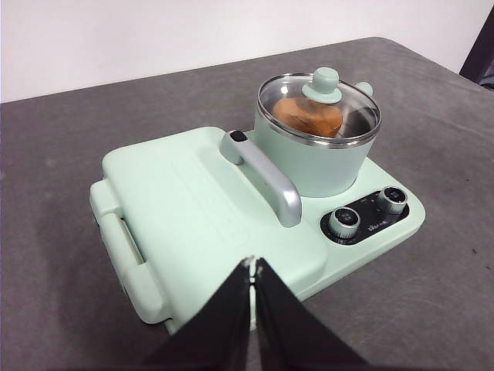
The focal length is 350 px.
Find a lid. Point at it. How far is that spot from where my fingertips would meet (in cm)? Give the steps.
Where the fingertips would meet: at (255, 270), depth ≈ 12.3 cm
Lid: at (314, 108), depth ≈ 44.1 cm
Forward = object depth - fingertip depth = 44.1 - 12.3 = 31.8 cm
Right of the fingertips ≈ 7.6 cm
Down from the fingertips ≈ -12.7 cm
Distance = √(forward² + right² + down²) = √(31.8² + 7.6² + (-12.7)²) = 35.1 cm
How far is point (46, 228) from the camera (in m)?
0.437
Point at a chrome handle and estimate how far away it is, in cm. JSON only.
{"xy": [239, 150], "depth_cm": 39.2}
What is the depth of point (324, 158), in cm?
40.4
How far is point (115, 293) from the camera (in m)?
0.387
